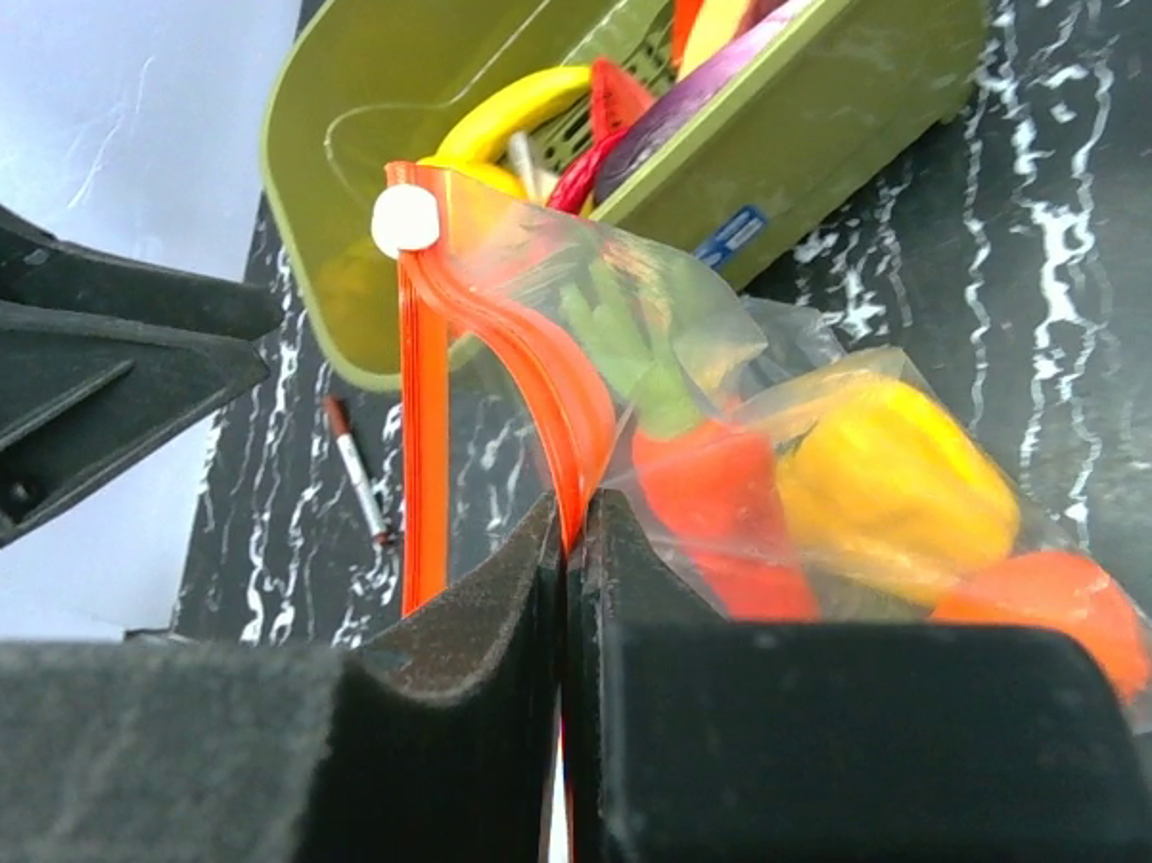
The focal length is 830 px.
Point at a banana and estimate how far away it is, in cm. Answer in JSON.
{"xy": [543, 94], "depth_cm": 55.7}
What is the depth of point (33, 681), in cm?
3.3
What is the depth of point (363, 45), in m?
0.528
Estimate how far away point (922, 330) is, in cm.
43.1
